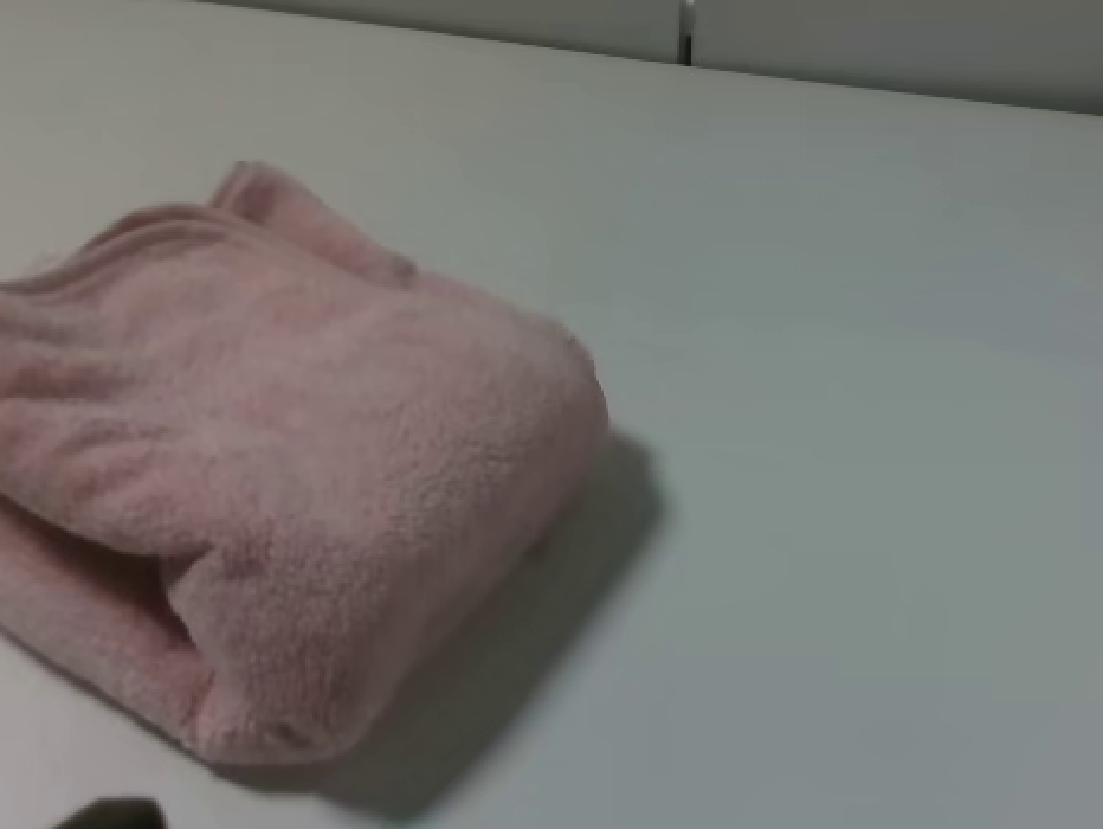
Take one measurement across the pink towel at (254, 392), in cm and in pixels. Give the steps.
True span ~ 17.6 cm
Endpoints: (73, 675), (358, 230)
Apparent span = sqrt((358 - 73)**2 + (675 - 230)**2) = 528 px
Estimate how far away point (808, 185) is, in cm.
62.6
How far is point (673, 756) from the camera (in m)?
0.424
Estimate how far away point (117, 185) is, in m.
0.601
